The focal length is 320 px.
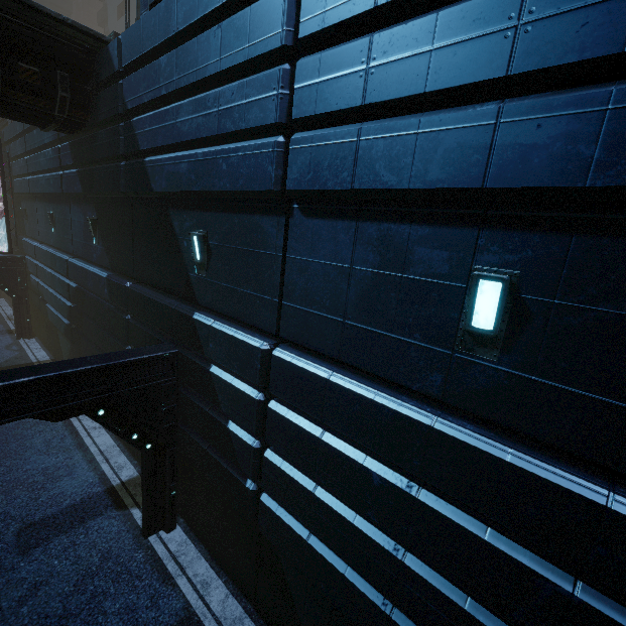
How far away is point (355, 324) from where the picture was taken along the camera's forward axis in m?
4.36

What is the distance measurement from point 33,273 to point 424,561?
21.9 m

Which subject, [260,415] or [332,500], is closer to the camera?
[332,500]

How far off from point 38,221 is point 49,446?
11.7 meters

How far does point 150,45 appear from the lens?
22.4ft

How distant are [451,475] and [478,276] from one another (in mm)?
2147

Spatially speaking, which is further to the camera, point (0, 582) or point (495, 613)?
point (0, 582)

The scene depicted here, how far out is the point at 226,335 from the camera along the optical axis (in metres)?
6.05

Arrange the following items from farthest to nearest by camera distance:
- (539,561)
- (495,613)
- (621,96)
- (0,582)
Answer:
(0,582), (495,613), (539,561), (621,96)

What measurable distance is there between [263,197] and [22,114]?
8.99 metres

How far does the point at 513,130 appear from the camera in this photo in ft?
9.23

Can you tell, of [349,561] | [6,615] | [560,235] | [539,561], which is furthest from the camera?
[6,615]

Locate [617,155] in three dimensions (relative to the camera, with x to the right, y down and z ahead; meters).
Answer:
(2.28, -1.17, 2.40)

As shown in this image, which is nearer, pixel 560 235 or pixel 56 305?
pixel 560 235

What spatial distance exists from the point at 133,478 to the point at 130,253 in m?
6.80

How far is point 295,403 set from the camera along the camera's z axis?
4979mm

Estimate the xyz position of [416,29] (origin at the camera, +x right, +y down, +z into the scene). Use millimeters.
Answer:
(1047, -2850, 3273)

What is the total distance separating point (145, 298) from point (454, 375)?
7.58 meters

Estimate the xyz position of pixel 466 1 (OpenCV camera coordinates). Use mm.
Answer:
(1409, -2858, 2982)

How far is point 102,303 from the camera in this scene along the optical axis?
10.6 metres

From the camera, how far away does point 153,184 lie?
24.2ft

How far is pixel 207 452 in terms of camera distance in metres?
6.97

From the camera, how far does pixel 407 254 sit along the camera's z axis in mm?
3781
